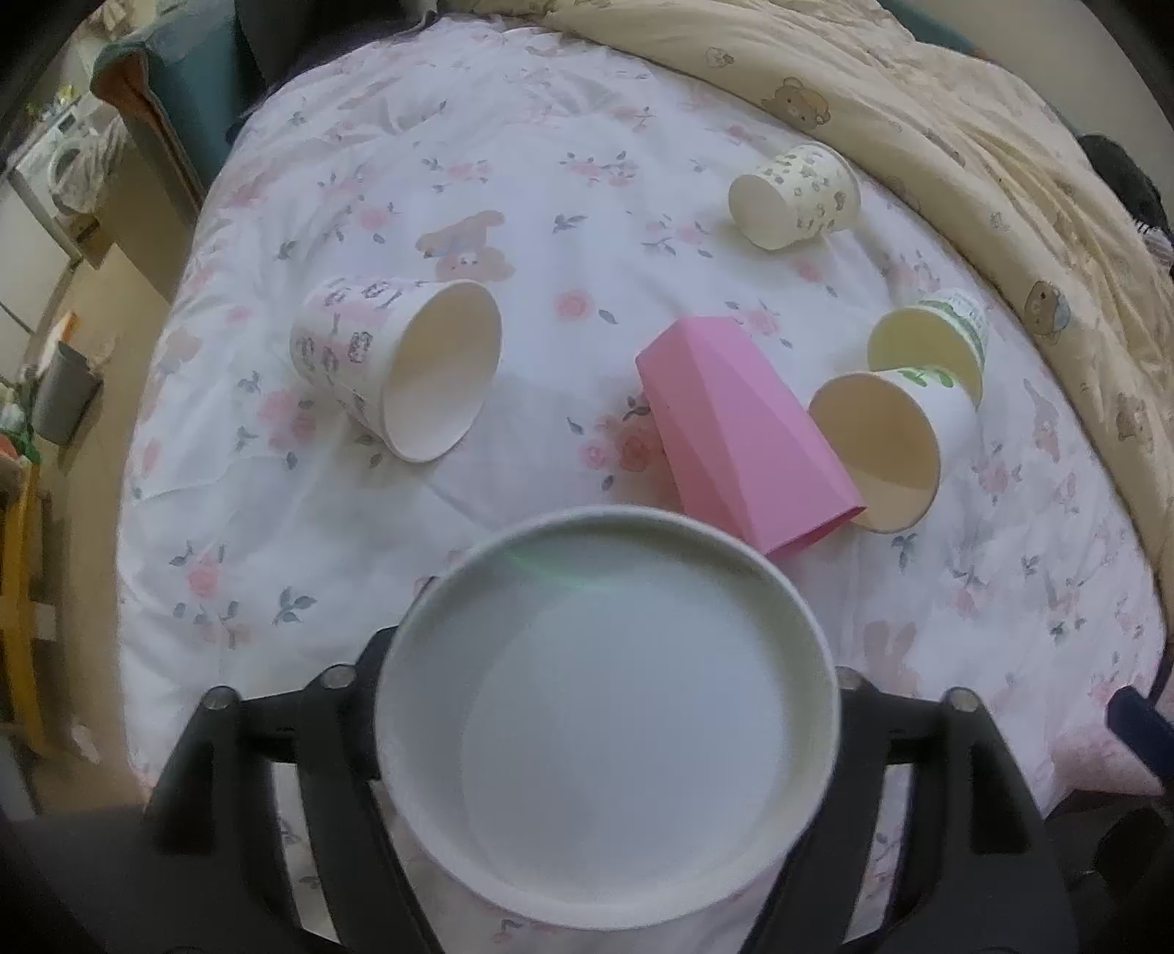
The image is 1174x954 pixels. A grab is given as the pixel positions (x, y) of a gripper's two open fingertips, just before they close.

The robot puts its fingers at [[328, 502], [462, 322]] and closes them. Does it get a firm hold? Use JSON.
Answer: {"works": false, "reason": "finger_hits_object"}

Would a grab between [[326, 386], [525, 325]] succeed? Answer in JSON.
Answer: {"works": false, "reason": "slips"}

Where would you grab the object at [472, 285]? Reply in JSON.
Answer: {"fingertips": [[305, 432], [429, 279]]}

